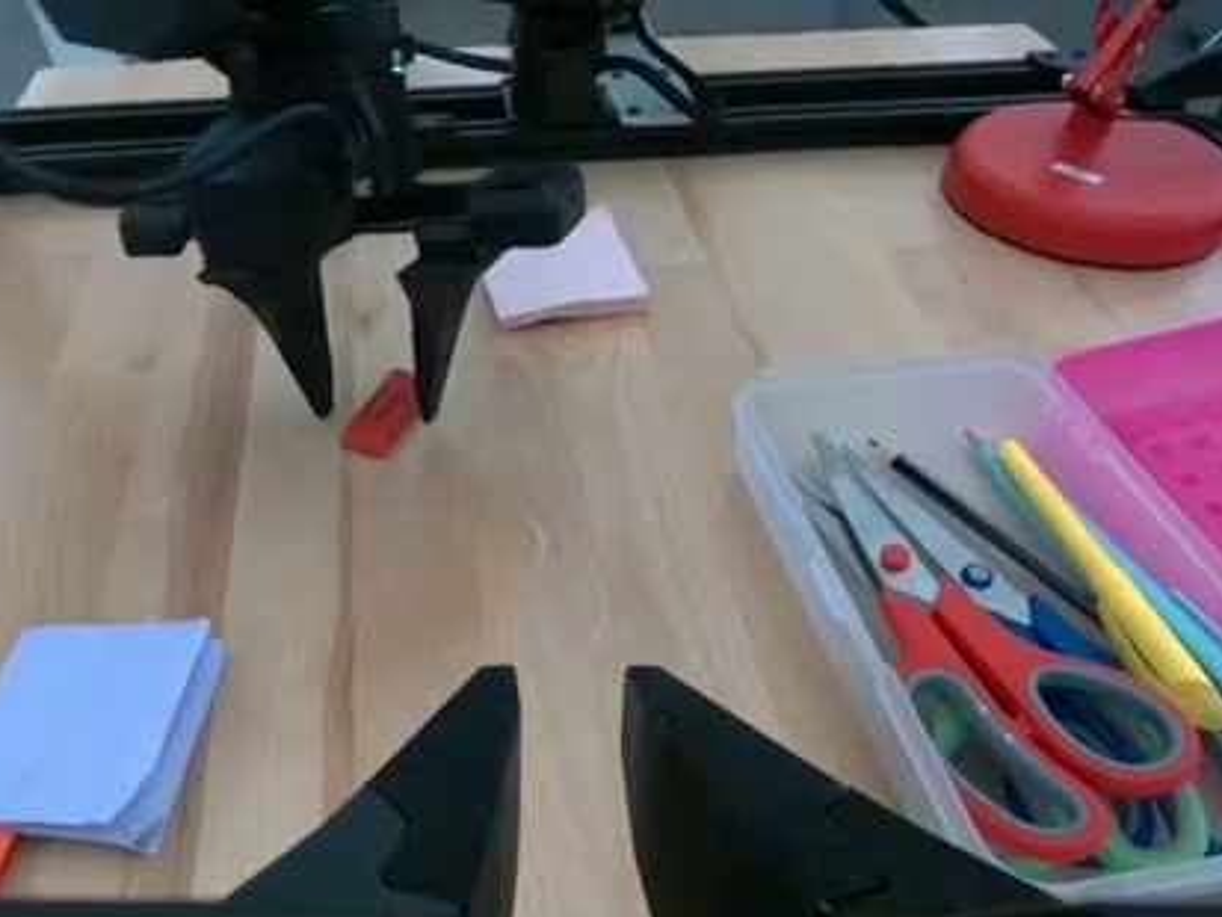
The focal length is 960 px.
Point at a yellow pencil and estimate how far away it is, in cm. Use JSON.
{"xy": [1131, 616], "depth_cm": 31.4}
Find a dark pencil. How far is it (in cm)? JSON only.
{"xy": [1072, 593], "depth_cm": 33.6}
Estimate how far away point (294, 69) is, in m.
0.32
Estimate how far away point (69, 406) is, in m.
0.43
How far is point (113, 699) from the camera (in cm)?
31.2
